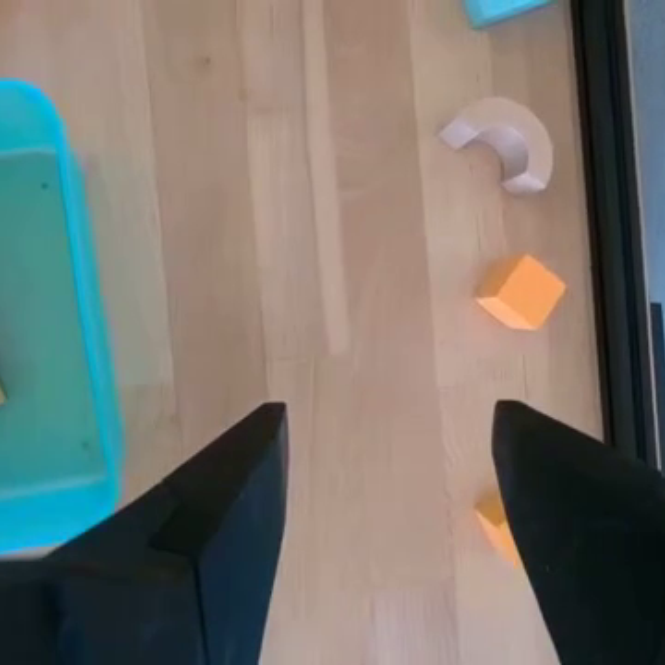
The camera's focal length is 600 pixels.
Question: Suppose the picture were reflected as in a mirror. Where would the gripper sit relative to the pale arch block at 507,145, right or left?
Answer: Right.

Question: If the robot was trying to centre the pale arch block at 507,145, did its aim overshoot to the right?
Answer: No.

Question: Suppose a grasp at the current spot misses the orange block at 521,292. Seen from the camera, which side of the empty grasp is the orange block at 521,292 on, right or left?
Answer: Right.

